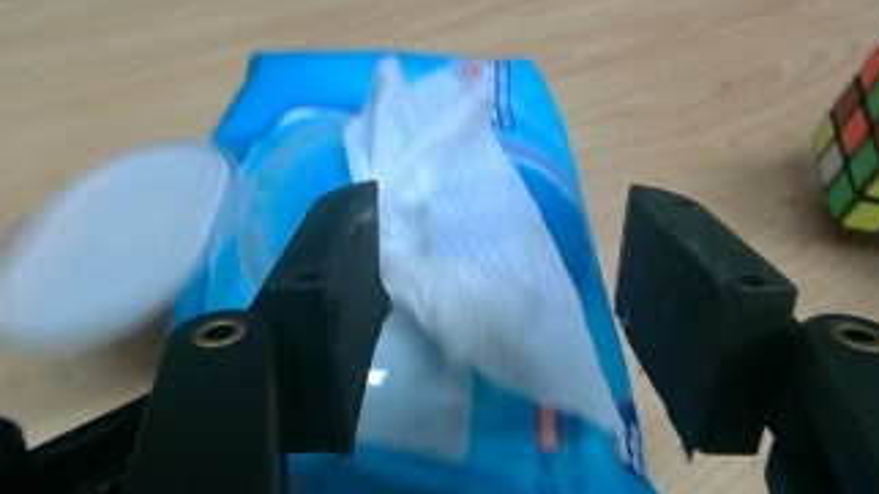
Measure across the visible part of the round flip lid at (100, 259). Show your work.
True size ~ 7.7 cm
Edge pixels: (5, 339), (225, 156)
Apparent size = sqrt((225 - 5)**2 + (339 - 156)**2) = 286 px
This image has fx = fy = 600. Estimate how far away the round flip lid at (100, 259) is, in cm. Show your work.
Distance from the camera = focal length * true size / apparent size = 600 * 7.7 / 286 = 16.2 cm
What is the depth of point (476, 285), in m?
0.135
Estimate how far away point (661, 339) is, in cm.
8.9
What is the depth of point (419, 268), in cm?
13.6
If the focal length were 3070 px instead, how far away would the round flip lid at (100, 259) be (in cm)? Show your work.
Distance from the camera = focal length * true size / apparent size = 3070 * 7.7 / 286 = 82.7 cm
